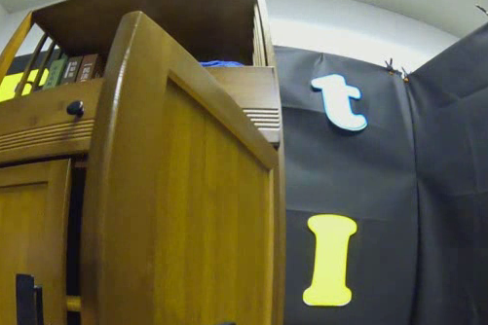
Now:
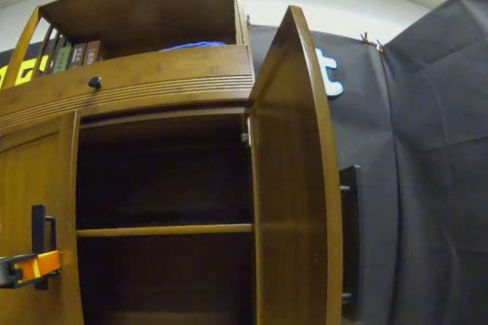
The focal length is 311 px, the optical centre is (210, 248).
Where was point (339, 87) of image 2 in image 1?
[363, 121]
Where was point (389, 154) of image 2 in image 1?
[411, 199]
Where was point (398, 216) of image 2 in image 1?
[416, 267]
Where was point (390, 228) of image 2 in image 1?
[406, 280]
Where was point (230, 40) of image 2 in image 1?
[248, 60]
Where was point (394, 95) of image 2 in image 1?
[419, 132]
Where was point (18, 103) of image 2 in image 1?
out of view
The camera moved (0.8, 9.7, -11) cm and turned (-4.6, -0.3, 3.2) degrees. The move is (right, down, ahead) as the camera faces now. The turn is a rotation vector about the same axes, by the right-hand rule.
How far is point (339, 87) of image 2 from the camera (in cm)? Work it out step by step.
Match in image 1: (363, 121)
Lens distortion: too large to triangulate
Estimated depth ≈ 97.8 cm
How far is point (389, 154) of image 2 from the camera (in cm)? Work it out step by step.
Match in image 1: (411, 199)
Lens distortion: too large to triangulate
Estimated depth ≈ 98.8 cm
